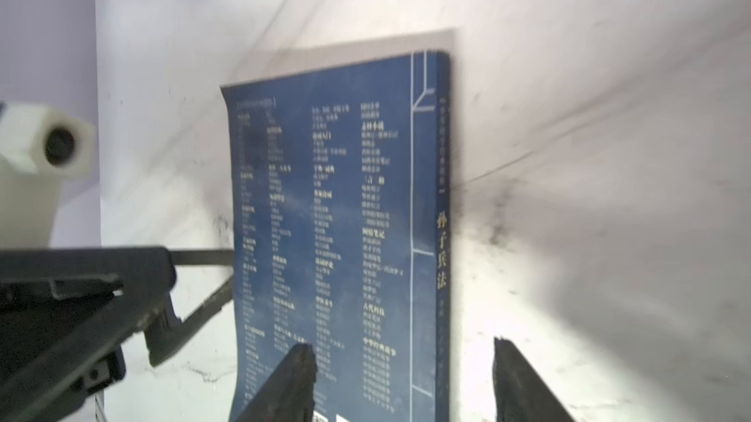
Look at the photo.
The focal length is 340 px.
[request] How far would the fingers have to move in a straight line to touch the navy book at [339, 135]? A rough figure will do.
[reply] ~8 centimetres
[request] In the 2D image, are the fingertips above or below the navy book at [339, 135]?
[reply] below
